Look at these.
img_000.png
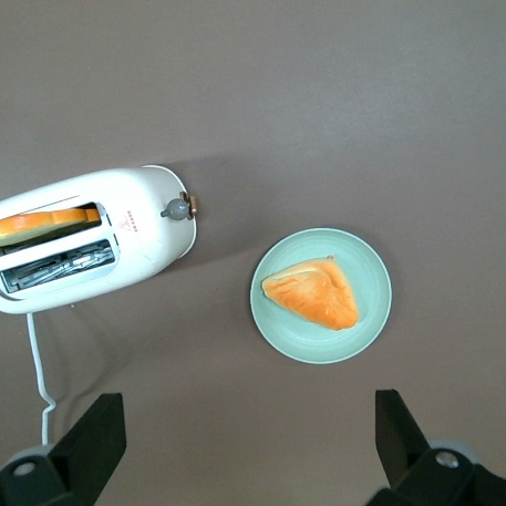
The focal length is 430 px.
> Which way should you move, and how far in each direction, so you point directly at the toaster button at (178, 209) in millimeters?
Left by 102 millimeters; up by 47 millimeters.
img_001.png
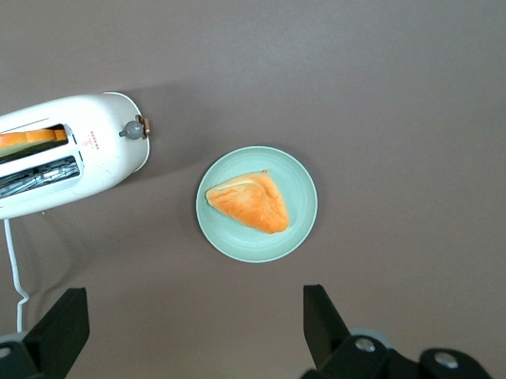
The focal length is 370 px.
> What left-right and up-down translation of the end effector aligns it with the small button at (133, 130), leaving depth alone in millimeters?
Left by 104 millimeters; up by 47 millimeters.
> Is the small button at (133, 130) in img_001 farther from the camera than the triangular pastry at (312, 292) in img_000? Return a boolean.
False
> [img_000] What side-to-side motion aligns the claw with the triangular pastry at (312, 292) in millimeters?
Right by 50 millimeters.
